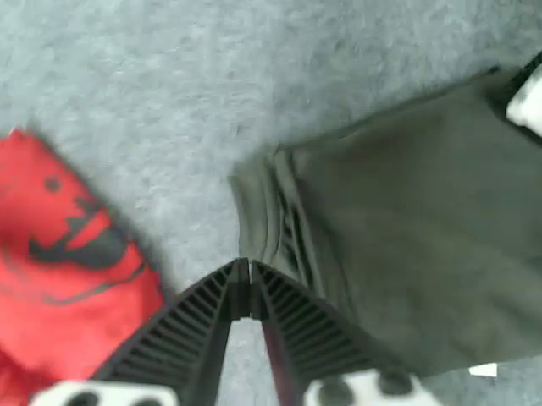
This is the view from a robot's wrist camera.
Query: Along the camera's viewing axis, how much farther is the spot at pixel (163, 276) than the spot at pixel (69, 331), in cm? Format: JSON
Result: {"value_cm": 4.6}
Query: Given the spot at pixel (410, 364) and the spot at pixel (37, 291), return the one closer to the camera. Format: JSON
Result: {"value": "spot at pixel (37, 291)"}
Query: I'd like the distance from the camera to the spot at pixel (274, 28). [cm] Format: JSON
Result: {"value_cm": 24.4}
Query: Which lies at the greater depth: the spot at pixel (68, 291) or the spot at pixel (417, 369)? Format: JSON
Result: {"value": "spot at pixel (417, 369)"}
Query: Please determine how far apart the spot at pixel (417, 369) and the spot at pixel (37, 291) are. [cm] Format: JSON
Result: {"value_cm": 22.9}
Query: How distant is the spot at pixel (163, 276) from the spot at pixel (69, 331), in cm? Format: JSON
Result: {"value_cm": 6.4}
